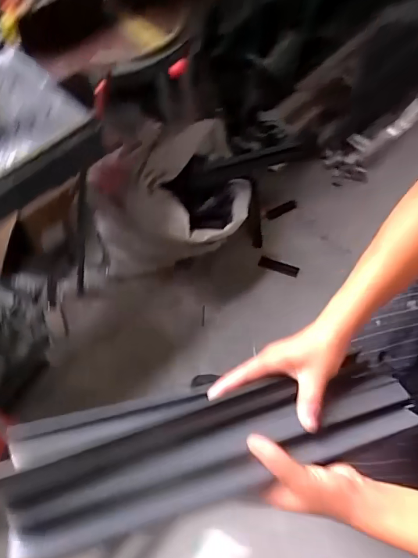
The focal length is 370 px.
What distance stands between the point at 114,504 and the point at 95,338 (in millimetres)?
1049

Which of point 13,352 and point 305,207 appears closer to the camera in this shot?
point 13,352

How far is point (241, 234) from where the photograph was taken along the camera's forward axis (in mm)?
1518

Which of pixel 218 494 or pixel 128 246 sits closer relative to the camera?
pixel 218 494

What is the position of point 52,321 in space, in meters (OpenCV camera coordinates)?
(-0.576, 0.159, 1.279)

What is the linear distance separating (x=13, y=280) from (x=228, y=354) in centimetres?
82.0

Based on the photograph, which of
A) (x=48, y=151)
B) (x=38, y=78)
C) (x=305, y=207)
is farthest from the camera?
(x=305, y=207)

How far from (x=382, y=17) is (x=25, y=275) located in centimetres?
204.5

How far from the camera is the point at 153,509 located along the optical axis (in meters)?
0.329

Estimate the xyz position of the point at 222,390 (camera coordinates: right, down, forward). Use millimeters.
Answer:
(13, 131, 430)

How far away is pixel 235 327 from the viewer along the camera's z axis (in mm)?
1377

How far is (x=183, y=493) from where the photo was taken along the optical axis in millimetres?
343

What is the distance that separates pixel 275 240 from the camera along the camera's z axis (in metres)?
1.594

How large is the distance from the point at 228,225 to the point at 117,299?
1.568ft

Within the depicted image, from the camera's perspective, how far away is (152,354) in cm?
133.6

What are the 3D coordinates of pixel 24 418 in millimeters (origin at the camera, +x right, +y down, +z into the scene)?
(-640, 484, 1152)

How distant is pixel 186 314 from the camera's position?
1397mm

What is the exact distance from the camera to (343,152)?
177.2 cm

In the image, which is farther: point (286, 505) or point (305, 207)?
point (305, 207)

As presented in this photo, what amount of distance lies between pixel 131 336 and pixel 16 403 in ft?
1.550

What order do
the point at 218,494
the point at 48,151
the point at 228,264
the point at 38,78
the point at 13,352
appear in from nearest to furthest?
1. the point at 218,494
2. the point at 48,151
3. the point at 38,78
4. the point at 13,352
5. the point at 228,264

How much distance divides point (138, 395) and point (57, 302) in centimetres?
45.1

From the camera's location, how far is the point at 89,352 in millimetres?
1302
